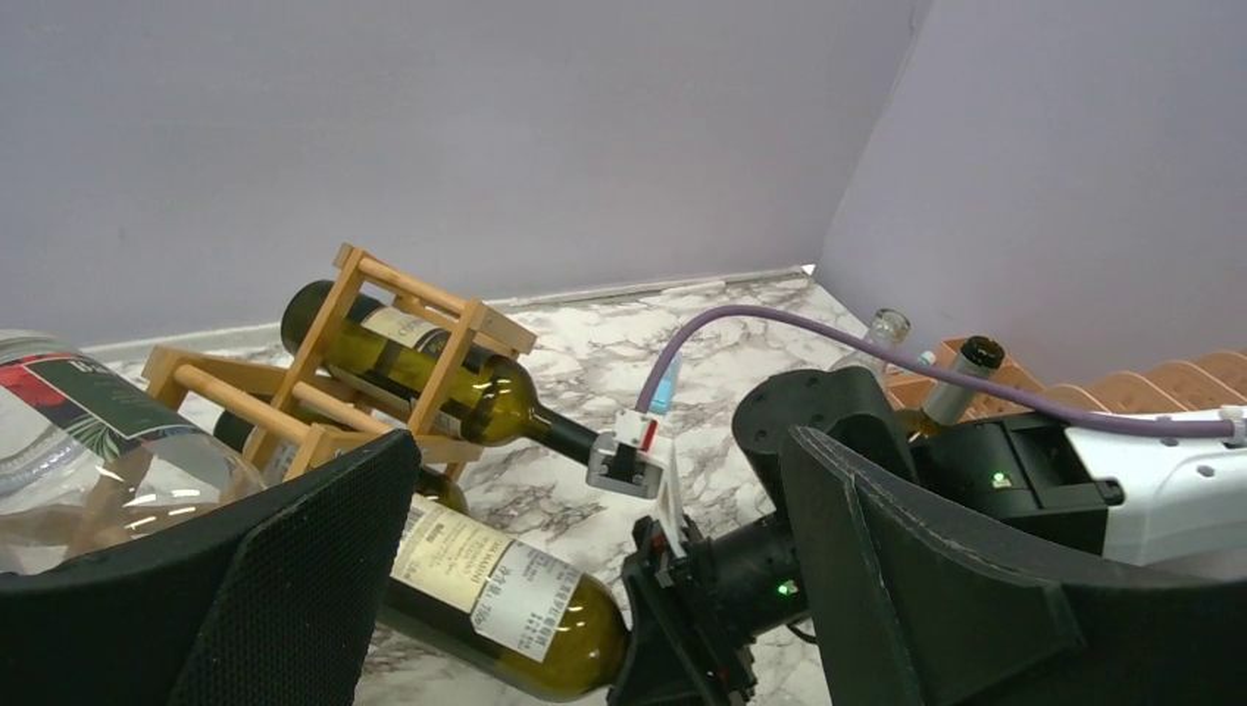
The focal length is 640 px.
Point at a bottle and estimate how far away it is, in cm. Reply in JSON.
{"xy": [487, 599], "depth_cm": 35.1}
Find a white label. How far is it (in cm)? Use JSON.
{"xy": [525, 596], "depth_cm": 35.3}
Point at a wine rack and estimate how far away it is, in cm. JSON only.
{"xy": [175, 374], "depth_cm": 36.5}
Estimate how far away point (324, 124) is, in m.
0.634
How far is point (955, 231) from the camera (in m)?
0.913
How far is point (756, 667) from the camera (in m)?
0.544
